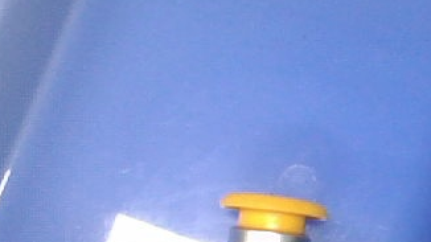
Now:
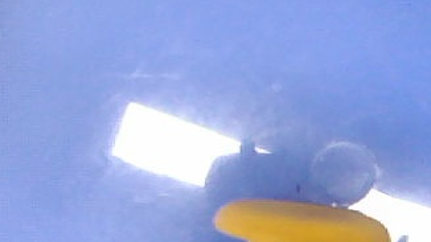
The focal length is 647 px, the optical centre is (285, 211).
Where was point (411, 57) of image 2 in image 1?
[341, 114]
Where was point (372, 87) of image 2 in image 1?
[316, 132]
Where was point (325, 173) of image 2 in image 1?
[287, 185]
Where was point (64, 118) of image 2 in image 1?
[117, 147]
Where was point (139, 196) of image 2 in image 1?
[164, 198]
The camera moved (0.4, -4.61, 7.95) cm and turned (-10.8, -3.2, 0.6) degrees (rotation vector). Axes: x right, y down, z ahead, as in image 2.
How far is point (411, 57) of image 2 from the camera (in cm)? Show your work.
In image 1: (341, 114)
Lens distortion: small
With the camera's turn undone = (341, 114) rotated by (10.8, 3.2, -0.6) degrees = (380, -18)
Shift in y = -18 - 57 = -75 px
Pixels from centre = -18 - 211 = -229 px
Depth = (focal length * move down - pixels from centre * move ahead) / shift = (647 * (-4.61) - (-229) * 7.95) / (-75) = (-2982.67 - (-1820.55)) / (-75) = -1162.12 / (-75) = 15.5 cm
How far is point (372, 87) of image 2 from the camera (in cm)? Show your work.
In image 1: (316, 132)
Lens distortion: small
With the camera's turn undone = (316, 132) rotated by (10.8, 3.2, -0.6) degrees = (353, 3)
Shift in y = 3 - 87 = -84 px
Pixels from centre = 3 - 211 = -208 px
Depth = (focal length * move down - pixels from centre * move ahead) / shift = (647 * (-4.61) - (-208) * 7.95) / (-84) = (-2982.67 - (-1653.6)) / (-84) = -1329.07 / (-84) = 15.8 cm
